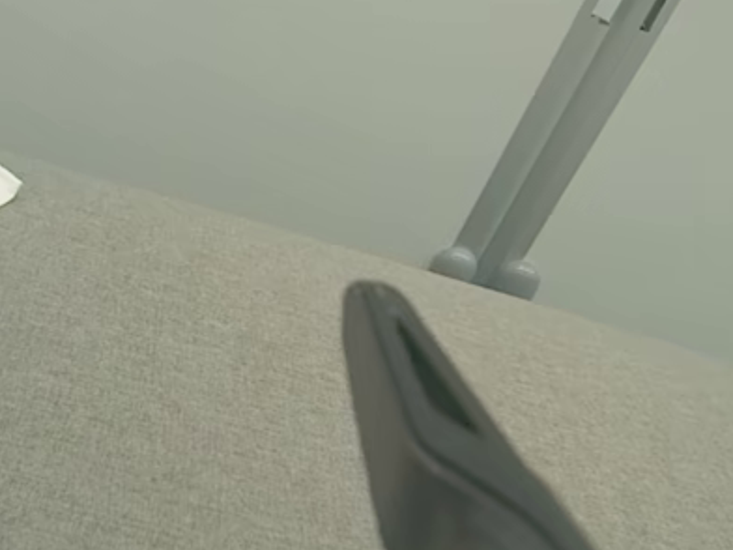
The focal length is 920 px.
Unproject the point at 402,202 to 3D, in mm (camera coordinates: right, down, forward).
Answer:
(28, -61, 797)

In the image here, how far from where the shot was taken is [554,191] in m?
0.814

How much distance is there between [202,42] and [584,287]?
405mm

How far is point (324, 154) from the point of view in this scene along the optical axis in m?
0.760

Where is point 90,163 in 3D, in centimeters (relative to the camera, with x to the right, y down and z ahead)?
(-22.5, -9.4, 72.9)

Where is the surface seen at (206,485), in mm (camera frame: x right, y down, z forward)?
(-51, 69, 295)

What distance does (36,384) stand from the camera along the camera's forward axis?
0.977 feet

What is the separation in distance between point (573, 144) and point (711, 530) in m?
0.450

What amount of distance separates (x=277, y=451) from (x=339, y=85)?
459 millimetres

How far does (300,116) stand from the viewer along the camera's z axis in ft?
2.429

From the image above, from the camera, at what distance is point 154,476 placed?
28.9 cm

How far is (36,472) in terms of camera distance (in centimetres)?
26.9

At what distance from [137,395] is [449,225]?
52.9 centimetres

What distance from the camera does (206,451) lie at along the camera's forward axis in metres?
0.308

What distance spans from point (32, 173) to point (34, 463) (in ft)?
0.676

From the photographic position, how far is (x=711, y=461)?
1.459 ft

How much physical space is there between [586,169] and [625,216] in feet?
0.194

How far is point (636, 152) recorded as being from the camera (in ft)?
2.654
